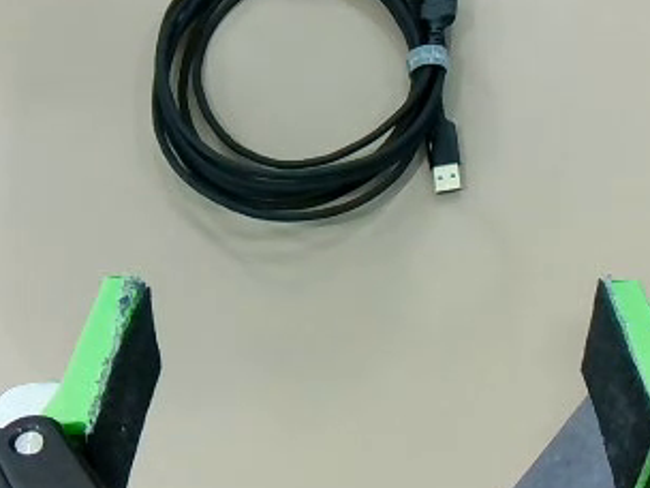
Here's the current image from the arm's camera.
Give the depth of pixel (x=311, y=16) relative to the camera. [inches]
Along the camera's viewing axis, pixel (x=311, y=16) is 15.4 inches out.
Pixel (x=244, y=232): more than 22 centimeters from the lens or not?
yep
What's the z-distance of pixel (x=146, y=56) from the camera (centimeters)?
Pixel (x=146, y=56) has a depth from the camera of 39.9 centimeters.
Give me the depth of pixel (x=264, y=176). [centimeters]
The range from the camera to pixel (x=264, y=176) is 35.4 centimeters.
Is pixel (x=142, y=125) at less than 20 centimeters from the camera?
nope
